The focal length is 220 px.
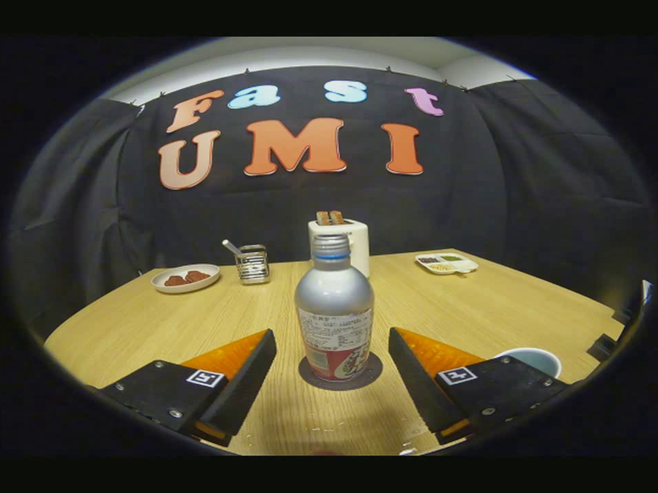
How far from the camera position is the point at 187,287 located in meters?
0.436

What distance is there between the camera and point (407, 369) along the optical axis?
0.326ft

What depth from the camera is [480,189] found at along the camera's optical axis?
780 mm

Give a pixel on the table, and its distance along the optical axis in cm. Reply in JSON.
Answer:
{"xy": [168, 322], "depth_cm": 30.4}

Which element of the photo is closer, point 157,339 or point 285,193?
point 157,339

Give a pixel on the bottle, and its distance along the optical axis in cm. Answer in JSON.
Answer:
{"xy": [334, 301], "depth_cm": 16.1}

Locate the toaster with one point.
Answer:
(354, 243)

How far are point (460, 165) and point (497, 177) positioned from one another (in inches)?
8.31

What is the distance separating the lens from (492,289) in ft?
1.264

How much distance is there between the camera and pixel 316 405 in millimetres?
160

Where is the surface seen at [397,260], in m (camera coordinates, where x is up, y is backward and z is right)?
(-0.047, -0.653, 0.205)

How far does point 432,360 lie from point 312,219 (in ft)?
2.412

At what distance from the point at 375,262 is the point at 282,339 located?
424mm

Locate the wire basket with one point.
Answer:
[253,264]

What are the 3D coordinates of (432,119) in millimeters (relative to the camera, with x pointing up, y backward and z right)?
(621, -728, 439)

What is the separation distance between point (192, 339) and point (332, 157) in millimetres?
744

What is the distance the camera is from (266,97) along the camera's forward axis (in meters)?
0.655

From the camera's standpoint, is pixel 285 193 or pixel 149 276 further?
pixel 285 193

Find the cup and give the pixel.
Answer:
(535, 359)

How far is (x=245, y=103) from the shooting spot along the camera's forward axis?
0.651m

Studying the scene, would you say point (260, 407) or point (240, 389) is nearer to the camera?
point (240, 389)

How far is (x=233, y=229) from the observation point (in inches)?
30.52
